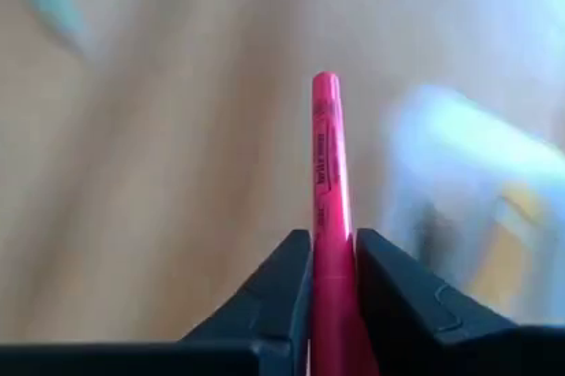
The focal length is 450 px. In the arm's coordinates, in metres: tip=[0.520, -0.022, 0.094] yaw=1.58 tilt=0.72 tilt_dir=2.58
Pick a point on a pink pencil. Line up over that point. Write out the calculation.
Pink pencil: pixel (326, 197)
Going straight down, the gripper lands at: (213, 259)
Error right in the image ~ -0.004 m
Error up in the image ~ 0.011 m
Image right, in the arm's axes = (cos(yaw), sin(yaw)) = (cos(1.58), sin(1.58)) = (-0.009, 1.000)
Image up, in the arm's axes = (-sin(yaw), cos(yaw)) = (-1.000, -0.009)
Move = error right * image right + error up * image up = -0.004 * (-0.009, 1.000) + 0.011 * (-1.000, -0.009) = (-0.011, -0.004) m
Goal = tip + move = (0.520, -0.022) + (-0.011, -0.004) = (0.509, -0.026) m
Length of the move = sqrt((-0.011)**2 + (-0.004)**2) = 0.012 m
Lined up already (within 0.02 m)? 0.012 < 0.02, so yes
